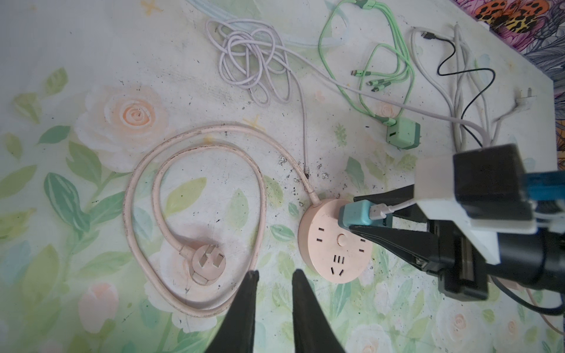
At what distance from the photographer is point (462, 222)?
12.2 cm

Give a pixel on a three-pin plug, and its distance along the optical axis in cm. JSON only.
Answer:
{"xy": [207, 262], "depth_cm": 21.2}

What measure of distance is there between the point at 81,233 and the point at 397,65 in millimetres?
523

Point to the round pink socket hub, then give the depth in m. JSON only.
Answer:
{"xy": [335, 244], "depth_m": 0.257}

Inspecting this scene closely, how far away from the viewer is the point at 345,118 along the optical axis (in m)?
0.322

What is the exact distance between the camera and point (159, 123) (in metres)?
0.236

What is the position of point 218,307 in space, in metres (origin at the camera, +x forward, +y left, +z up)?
(0.228, 0.066, -0.148)

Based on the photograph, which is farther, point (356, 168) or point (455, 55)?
point (455, 55)

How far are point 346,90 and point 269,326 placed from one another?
0.341 meters

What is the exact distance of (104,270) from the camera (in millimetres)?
204

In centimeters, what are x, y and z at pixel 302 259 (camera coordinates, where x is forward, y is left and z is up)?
(27.1, -3.8, -11.5)

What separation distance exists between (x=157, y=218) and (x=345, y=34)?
0.388 metres

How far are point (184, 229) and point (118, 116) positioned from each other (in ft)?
0.460

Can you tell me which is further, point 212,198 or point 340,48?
point 340,48

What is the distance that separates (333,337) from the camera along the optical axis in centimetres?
6.0

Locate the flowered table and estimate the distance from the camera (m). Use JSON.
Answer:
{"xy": [91, 55], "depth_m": 0.222}

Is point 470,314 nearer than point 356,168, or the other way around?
point 356,168

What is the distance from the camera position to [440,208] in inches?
4.73

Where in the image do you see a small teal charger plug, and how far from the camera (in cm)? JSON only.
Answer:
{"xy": [355, 216], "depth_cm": 21.7}

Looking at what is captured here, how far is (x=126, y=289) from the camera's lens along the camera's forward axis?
0.208 m

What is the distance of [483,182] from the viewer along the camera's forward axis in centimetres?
10.3
